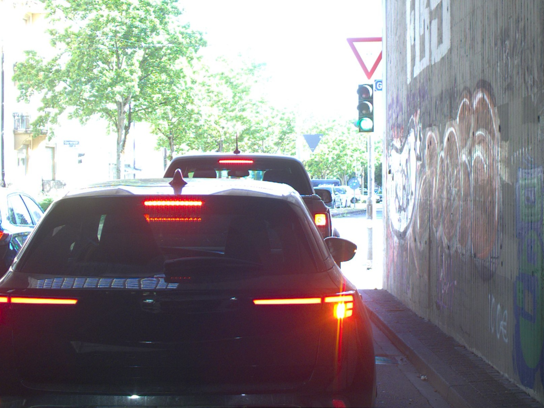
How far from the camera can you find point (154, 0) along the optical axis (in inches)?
2148

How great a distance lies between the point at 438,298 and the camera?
11968mm

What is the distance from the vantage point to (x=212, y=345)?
4.57 meters

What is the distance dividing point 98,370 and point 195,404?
0.40 metres

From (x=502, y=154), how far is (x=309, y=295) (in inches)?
178

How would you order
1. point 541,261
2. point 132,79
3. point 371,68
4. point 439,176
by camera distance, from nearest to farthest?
1. point 541,261
2. point 439,176
3. point 371,68
4. point 132,79

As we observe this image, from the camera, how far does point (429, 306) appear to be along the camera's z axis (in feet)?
41.2

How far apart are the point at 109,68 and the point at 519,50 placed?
5279 cm

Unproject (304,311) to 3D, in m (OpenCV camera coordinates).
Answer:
(0.13, 0.43, 4.68)

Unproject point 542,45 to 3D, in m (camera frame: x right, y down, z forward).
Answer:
(1.76, -1.03, 7.59)

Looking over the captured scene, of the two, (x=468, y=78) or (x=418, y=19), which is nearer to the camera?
(x=468, y=78)

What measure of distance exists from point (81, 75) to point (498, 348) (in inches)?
1976

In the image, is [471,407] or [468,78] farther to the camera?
[468,78]

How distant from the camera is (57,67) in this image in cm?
5654

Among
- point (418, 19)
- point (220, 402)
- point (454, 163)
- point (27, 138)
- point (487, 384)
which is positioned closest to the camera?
point (220, 402)

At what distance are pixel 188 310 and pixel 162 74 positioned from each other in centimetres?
5680

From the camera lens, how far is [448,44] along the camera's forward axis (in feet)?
37.1

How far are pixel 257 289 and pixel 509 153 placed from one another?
442cm

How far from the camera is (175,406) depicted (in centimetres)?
449

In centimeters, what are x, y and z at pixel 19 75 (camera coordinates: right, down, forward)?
(-1323, -671, 6113)

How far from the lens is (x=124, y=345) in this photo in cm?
461

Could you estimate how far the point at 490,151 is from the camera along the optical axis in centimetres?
931

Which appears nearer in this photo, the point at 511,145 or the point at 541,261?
the point at 541,261
